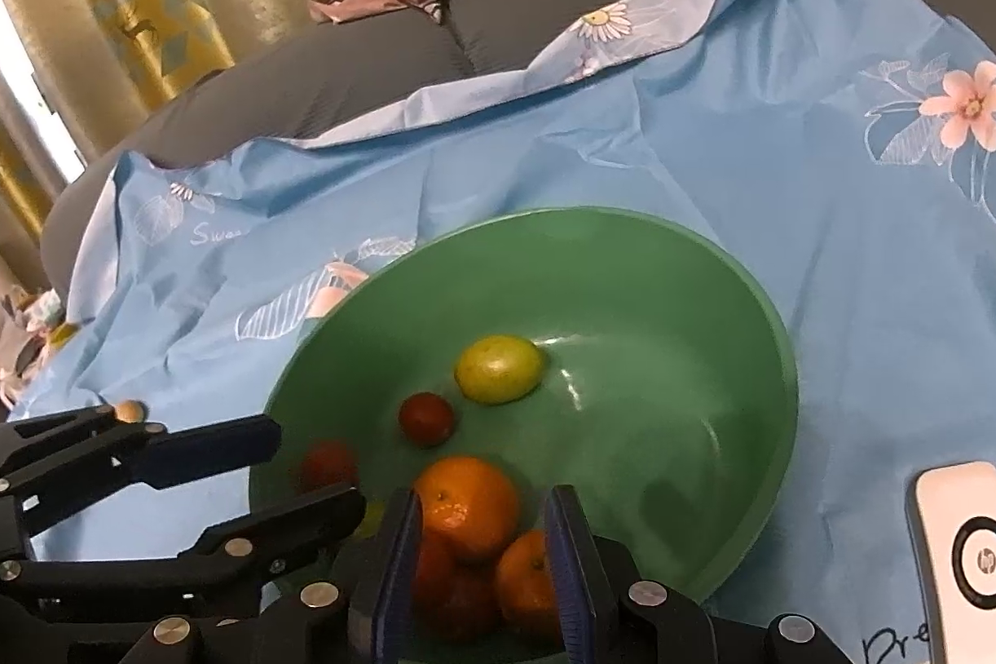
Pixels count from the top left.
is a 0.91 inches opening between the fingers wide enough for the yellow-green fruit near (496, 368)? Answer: No
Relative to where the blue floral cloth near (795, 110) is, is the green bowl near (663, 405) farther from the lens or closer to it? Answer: closer
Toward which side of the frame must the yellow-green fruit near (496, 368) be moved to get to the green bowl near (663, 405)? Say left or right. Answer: right
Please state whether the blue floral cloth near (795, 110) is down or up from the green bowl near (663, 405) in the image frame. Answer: up
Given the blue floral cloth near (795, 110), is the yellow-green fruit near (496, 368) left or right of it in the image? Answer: left
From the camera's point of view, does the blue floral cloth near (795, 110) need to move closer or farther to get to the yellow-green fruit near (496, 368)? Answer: closer
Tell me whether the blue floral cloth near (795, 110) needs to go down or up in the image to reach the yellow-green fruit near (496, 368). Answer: down
